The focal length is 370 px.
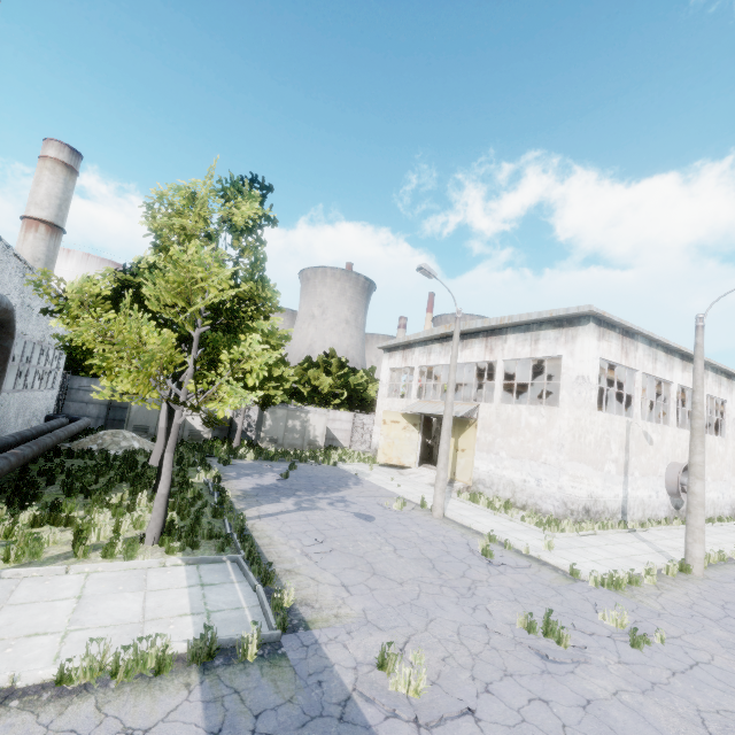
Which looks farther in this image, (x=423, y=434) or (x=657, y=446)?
(x=423, y=434)

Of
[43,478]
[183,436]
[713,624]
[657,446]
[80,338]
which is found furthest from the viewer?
[183,436]

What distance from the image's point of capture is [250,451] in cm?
2308

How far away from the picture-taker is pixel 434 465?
2975 cm

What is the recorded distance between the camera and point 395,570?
370 inches

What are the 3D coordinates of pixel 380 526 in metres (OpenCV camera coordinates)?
(0.46, 5.58, 12.90)

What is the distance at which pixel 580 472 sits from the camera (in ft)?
54.7

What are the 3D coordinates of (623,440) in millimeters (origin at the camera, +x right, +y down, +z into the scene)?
(12885, 3677, 18531)

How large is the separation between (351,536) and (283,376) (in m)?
18.2

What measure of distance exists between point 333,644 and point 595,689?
13.9ft

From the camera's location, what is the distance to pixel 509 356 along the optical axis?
2130 cm

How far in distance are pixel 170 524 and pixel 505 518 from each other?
13623 mm

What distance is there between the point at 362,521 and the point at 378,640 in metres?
6.94

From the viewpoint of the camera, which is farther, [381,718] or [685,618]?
[685,618]

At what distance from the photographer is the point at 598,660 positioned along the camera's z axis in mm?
6641

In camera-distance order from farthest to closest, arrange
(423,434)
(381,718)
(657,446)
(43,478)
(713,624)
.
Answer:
(423,434) → (657,446) → (43,478) → (713,624) → (381,718)

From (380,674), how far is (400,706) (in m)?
0.68

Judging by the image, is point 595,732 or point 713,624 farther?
point 713,624

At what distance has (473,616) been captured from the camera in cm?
762

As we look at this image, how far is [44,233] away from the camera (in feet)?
198

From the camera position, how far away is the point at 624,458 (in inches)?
729

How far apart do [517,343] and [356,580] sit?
16478mm

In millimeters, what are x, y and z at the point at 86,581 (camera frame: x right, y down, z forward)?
(-5325, 4061, 6969)
